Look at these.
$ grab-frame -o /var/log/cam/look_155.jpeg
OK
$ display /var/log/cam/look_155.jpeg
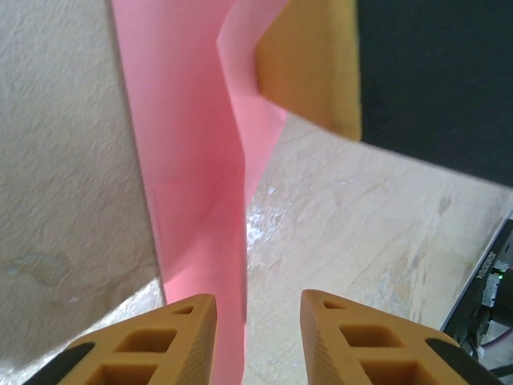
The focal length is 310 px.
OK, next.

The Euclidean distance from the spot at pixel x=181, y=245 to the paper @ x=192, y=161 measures 30 mm.
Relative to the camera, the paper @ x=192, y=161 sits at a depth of 108 mm.
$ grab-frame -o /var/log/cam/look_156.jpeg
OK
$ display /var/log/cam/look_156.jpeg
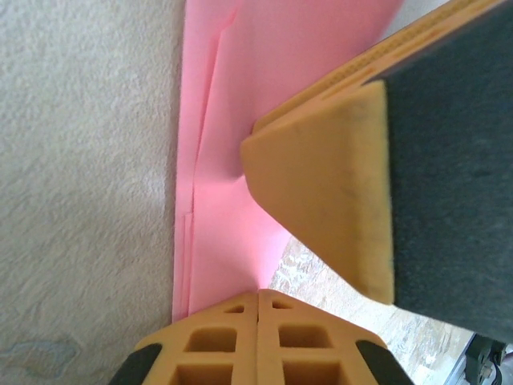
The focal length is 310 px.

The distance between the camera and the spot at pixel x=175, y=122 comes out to 68 mm.
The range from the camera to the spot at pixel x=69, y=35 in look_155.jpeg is 80 mm.
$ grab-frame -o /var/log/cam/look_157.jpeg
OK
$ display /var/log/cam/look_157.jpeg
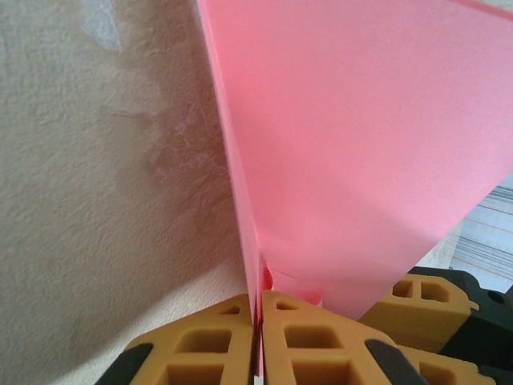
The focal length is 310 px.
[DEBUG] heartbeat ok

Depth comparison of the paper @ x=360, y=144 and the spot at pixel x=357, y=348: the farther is the paper @ x=360, y=144.
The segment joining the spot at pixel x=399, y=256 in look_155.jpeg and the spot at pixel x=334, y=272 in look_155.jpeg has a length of 76 mm.
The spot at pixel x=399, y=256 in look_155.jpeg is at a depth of 219 mm.
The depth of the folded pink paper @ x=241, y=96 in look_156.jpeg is 76 mm.
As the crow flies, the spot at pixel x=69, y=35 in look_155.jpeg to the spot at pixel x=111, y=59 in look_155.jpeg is 11 mm.
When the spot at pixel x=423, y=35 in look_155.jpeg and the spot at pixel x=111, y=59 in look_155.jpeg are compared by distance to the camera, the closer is the spot at pixel x=423, y=35 in look_155.jpeg.
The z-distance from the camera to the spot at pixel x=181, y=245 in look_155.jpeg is 110 mm.
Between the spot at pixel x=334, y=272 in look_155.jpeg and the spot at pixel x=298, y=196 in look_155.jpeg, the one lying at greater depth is the spot at pixel x=334, y=272 in look_155.jpeg.
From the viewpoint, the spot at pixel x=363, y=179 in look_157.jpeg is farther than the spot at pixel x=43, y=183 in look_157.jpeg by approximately 35 mm.
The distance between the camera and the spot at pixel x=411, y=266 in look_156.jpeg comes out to 46 mm.
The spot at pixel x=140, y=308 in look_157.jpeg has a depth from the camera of 89 mm.
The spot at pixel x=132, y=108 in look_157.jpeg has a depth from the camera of 70 mm.
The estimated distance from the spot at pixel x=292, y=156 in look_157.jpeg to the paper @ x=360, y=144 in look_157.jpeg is 21 mm.
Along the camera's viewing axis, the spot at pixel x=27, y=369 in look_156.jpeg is 61 mm out.
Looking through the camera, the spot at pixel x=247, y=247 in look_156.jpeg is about 88 mm away.
